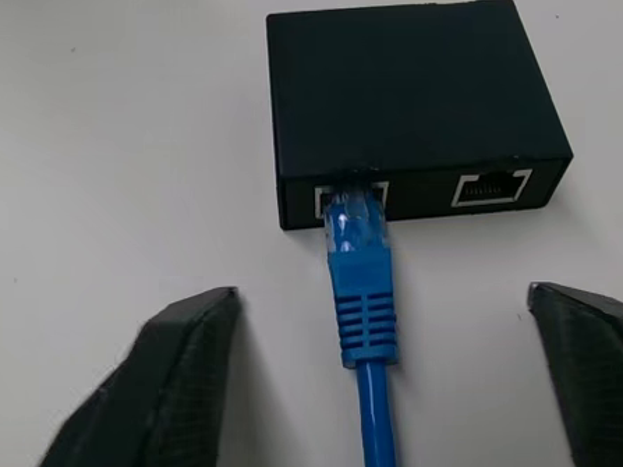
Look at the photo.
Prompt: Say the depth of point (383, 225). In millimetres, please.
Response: Point (383, 225) sits about 105 mm away.

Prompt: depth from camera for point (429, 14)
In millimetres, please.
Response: I'd say 123 mm.

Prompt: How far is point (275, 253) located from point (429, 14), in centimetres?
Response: Straight line: 6.3 cm.

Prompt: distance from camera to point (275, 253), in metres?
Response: Somewhere near 0.113 m.

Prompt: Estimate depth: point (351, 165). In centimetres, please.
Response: Close to 10.2 cm.

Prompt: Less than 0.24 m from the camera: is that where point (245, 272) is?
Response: Yes.

